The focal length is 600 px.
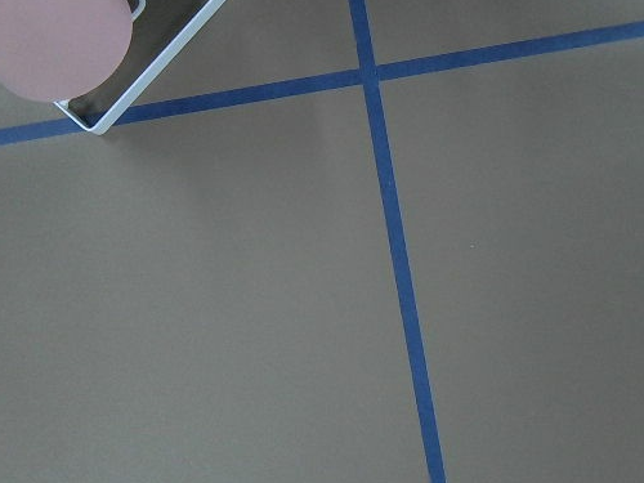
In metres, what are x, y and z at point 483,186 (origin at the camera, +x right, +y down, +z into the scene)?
(0.100, -0.034, 0.366)

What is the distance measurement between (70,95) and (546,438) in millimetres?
336

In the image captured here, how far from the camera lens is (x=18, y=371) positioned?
38.3cm

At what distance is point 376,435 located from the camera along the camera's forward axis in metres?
0.372

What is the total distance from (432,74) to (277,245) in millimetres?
143

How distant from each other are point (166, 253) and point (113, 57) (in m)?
0.122

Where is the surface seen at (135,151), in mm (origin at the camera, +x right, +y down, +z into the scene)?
(-115, -56, 377)

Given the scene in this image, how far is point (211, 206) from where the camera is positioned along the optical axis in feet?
1.231

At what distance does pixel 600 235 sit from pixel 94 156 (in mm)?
318

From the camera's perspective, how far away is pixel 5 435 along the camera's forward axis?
0.384 metres

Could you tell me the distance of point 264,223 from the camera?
374mm

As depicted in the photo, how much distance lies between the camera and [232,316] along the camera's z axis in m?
0.375

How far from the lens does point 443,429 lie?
14.54 inches

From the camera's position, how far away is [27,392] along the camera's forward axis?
0.383 metres

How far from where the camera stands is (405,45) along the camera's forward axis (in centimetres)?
36.8

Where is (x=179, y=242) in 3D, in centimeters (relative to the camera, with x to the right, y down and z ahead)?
(-8.8, 0.1, 37.7)

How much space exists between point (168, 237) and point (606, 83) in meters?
0.288

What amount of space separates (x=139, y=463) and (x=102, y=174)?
0.594 ft
